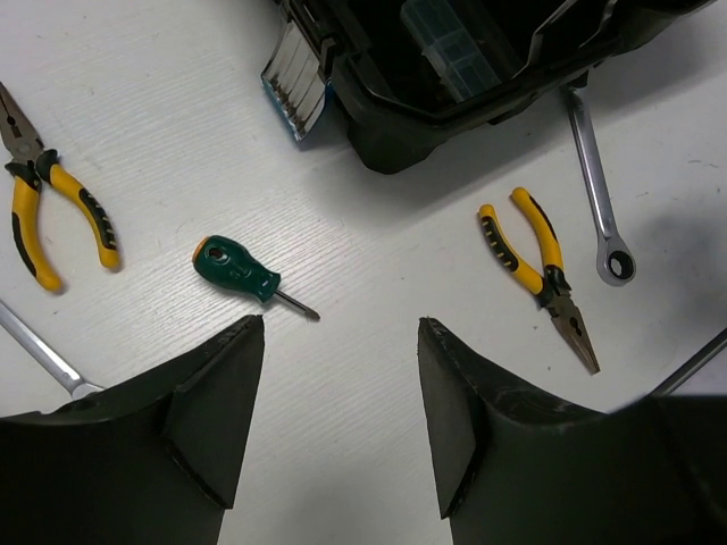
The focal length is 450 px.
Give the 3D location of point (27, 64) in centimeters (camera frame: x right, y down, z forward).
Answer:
(-24.6, -16.0, 33.2)

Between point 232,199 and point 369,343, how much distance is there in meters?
0.152

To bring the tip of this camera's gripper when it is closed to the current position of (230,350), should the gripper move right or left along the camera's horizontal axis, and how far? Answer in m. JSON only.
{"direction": "left", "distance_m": 0.026}

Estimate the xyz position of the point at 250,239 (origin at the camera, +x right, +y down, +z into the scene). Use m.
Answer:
(-0.079, -0.029, 0.337)

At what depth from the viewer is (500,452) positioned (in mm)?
63

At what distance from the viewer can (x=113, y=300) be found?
1.012 ft

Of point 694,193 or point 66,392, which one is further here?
point 694,193

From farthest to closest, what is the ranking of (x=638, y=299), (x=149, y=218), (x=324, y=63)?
(x=638, y=299) → (x=149, y=218) → (x=324, y=63)

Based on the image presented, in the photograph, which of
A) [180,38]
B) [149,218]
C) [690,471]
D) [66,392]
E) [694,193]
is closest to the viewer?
[690,471]

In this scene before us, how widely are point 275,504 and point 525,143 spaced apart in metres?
0.362

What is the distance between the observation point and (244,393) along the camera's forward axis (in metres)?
0.125

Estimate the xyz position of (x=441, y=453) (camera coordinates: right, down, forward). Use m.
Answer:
(0.021, 0.043, 0.109)

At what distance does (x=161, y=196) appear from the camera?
0.330 meters

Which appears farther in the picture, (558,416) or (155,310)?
(155,310)

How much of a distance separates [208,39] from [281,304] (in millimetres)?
230

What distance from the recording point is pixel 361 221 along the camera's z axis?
0.357m

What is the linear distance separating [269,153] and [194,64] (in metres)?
0.097

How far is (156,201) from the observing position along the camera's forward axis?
32.9cm

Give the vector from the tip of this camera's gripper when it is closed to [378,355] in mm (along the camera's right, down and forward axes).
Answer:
(23, 43, 188)

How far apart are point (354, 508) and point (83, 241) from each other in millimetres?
269

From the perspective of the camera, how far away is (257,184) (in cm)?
34.7

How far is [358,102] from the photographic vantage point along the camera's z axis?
259 mm

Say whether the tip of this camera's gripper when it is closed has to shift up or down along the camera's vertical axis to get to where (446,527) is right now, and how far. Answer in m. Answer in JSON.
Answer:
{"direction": "down", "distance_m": 0.040}

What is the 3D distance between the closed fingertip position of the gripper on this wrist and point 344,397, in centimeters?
19.0

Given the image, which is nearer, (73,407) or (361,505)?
(73,407)

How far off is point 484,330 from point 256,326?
0.850 feet

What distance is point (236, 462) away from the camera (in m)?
0.119
